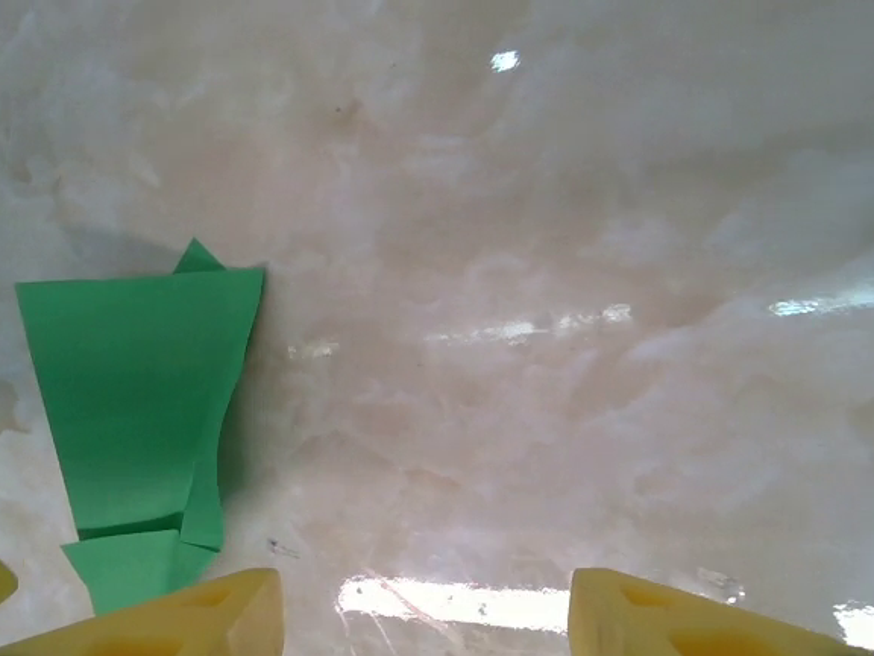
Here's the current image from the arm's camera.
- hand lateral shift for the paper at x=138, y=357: 0.103 m to the left
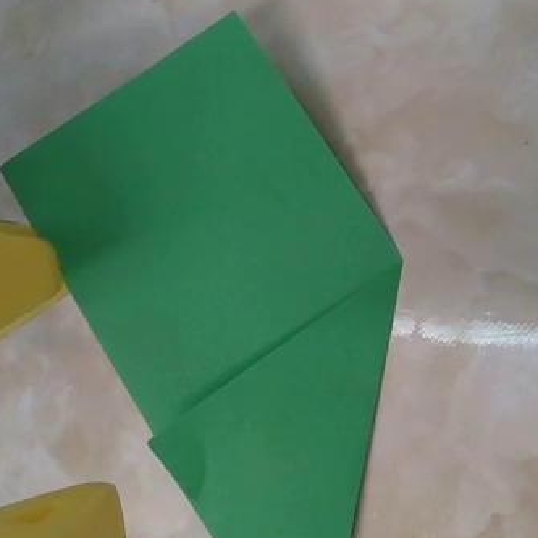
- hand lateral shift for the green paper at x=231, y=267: 0.031 m to the left
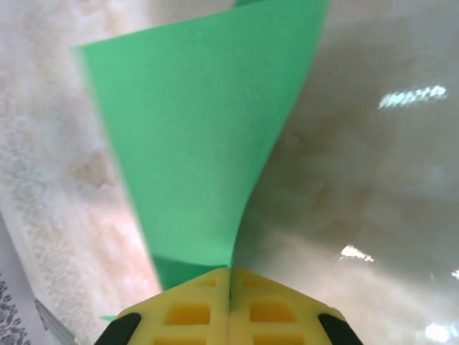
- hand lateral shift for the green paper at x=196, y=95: 0.014 m to the left
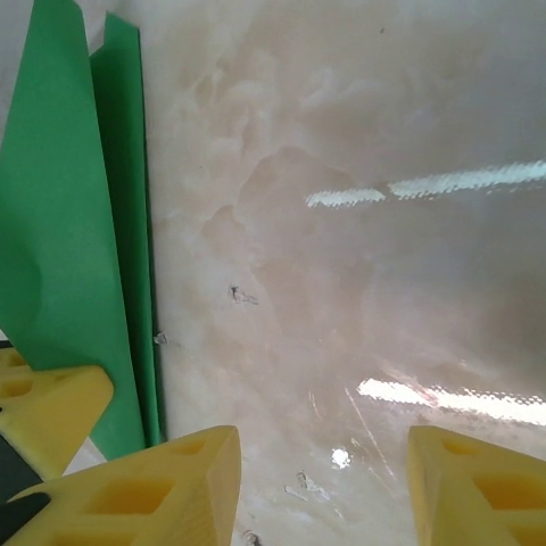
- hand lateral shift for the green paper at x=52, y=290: 0.103 m to the left
